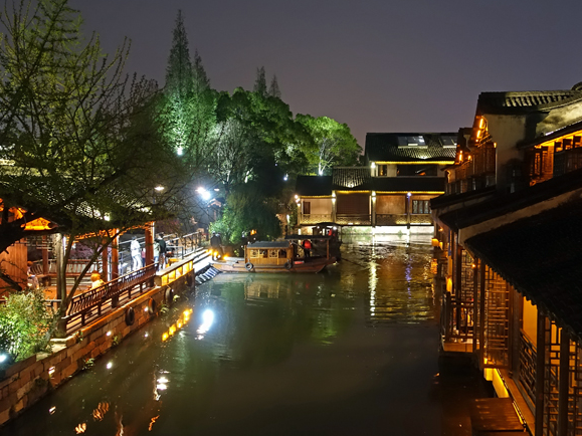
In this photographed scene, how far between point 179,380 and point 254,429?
10.5ft

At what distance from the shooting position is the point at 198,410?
10554mm

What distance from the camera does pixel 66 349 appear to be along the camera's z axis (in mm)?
12018

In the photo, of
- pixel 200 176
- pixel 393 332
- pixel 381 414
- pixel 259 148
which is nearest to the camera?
pixel 381 414

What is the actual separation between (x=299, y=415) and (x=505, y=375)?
4.04m

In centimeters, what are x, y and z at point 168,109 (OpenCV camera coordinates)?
(-895, -797, 3754)

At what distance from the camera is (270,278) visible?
26190 millimetres

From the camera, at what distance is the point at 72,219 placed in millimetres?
10414

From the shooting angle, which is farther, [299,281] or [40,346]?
[299,281]

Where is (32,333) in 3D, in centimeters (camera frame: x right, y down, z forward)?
(-551, 246, 1101)

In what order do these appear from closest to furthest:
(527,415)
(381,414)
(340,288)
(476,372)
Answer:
(527,415) → (381,414) → (476,372) → (340,288)

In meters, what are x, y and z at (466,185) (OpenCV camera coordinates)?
(7.43, -1.38, 21.41)

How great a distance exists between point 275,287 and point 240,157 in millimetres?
17890

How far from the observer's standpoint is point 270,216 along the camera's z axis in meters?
35.5

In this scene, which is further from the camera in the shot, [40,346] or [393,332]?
[393,332]

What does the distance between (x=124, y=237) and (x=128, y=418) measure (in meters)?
25.4

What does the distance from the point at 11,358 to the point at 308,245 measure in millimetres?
21152

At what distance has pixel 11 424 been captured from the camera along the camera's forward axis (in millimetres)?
9751

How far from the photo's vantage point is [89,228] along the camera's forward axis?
10982 mm

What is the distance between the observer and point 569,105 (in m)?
13.8

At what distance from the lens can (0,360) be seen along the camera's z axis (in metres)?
9.84

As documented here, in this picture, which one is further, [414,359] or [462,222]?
[414,359]

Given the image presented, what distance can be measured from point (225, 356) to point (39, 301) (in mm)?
4905
